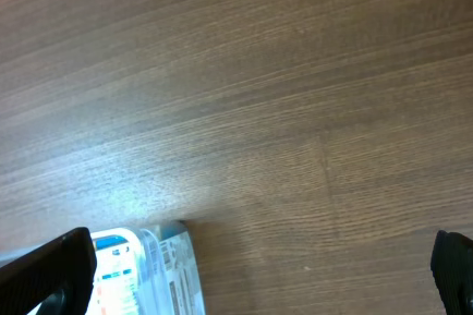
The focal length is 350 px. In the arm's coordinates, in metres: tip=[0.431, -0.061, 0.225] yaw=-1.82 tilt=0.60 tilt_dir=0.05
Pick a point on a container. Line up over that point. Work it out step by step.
Container: at (146, 276)
Going straight down, the gripper lands at: (324, 192)
Offset right in the image ≈ -0.132 m
Offset up in the image ≈ -0.061 m
Image right, in the arm's axes = (cos(yaw), sin(yaw)) = (cos(-1.82), sin(-1.82)) = (-0.247, -0.969)
Image up, in the arm's axes = (-sin(yaw), cos(yaw)) = (0.969, -0.247)
Move = offset right * image right + offset up * image up = -0.132 * (-0.247, -0.969) + (-0.061) * (0.969, -0.247) = (-0.027, 0.143) m
Target = tip + move = (0.431, -0.061) + (-0.027, 0.143) = (0.404, 0.082) m
Distance to move = sqrt((-0.027)^2 + 0.143^2) = 0.146 m
Lined up before the move (within 0.02 m)? 0.146 >= 0.02, so no
